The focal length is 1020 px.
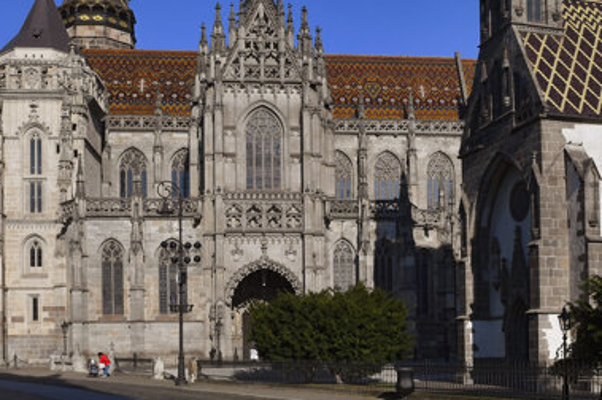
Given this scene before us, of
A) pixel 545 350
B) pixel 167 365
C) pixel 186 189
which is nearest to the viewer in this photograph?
pixel 545 350

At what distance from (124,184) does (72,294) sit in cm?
1282

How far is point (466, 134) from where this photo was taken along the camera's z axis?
43046mm

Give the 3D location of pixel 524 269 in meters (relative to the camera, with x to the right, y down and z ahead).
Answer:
(8.51, 2.63, 38.67)

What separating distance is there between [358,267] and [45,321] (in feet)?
66.7

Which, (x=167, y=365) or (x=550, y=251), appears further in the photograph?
(x=167, y=365)

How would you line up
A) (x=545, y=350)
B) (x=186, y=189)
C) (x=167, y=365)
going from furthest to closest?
(x=186, y=189) → (x=167, y=365) → (x=545, y=350)

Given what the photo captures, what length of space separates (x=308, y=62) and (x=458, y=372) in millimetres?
30648

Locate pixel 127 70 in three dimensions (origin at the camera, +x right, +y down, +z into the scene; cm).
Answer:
(-1251, -937, 7387)

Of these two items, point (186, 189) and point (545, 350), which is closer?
point (545, 350)

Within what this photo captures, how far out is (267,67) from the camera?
60.7 metres

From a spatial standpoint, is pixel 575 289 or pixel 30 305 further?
pixel 30 305

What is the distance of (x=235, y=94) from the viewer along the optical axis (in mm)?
60353

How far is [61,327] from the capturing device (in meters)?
64.5

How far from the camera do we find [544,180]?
35887mm

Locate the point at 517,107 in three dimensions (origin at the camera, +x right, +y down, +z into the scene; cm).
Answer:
(821, -353, 3843)

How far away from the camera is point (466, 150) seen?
42828 mm

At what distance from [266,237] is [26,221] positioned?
17.0m

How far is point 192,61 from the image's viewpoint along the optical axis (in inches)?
2967

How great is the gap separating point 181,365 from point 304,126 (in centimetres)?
2234

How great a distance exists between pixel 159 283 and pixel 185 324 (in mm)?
2923

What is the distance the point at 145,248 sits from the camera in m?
59.0

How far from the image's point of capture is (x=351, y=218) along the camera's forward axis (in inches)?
2421
